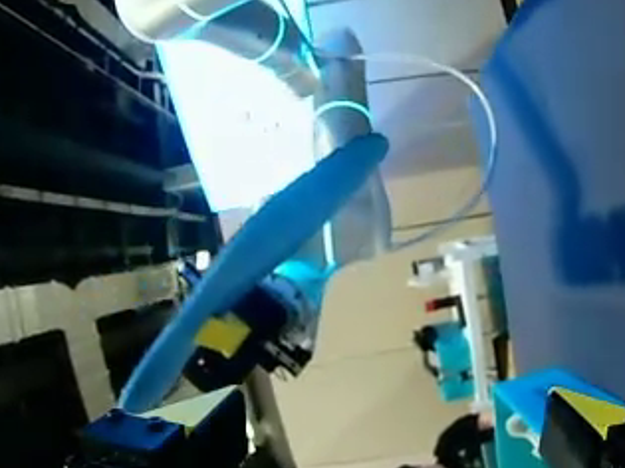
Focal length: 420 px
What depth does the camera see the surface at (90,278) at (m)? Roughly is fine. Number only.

4.3

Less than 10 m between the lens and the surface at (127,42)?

Yes.

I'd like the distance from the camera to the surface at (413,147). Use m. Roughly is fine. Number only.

2.2

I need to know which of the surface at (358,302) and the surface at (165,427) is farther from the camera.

surface at (358,302)

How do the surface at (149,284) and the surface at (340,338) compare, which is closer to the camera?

surface at (340,338)

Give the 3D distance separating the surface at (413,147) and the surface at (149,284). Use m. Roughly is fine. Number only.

4.3

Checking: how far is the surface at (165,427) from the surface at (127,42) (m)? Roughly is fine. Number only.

6.2

